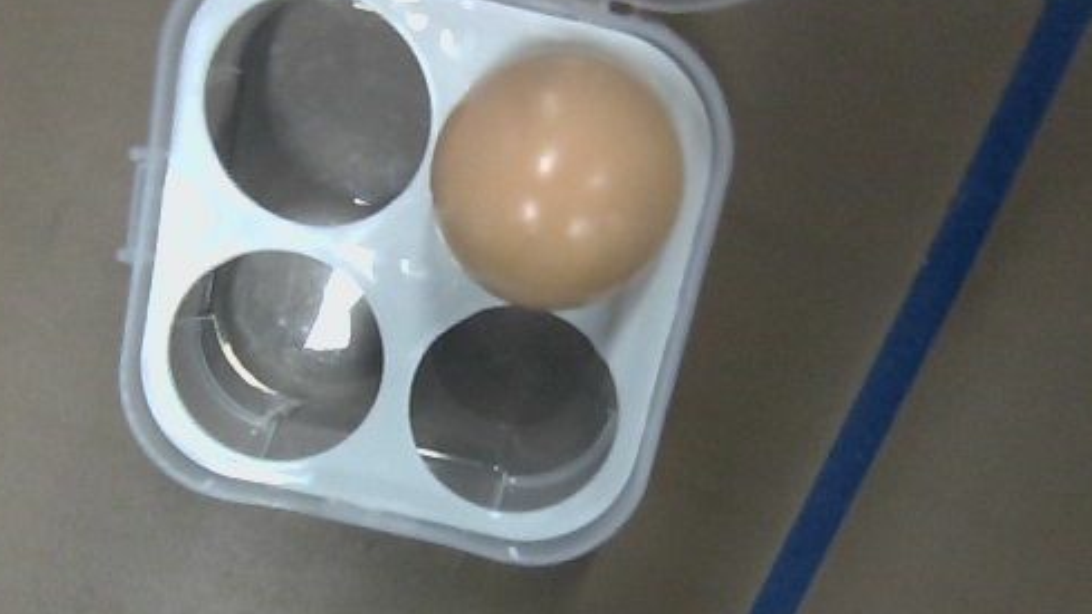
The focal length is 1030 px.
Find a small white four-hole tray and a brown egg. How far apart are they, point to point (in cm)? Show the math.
Small white four-hole tray: at (159, 280), depth ~ 19.4 cm
Brown egg: at (557, 173), depth ~ 15.7 cm
Offset in the image plane ~ 7.4 cm
Depth offset = 19.4 - 15.7 = 3.7 cm
Distance = sqrt(offset in the image plane**2 + depth offset**2) = sqrt(7.4**2 + 3.7**2) = 8.3 cm
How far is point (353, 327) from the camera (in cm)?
21.8
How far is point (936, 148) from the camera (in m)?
0.22
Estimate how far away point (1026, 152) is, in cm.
21.7
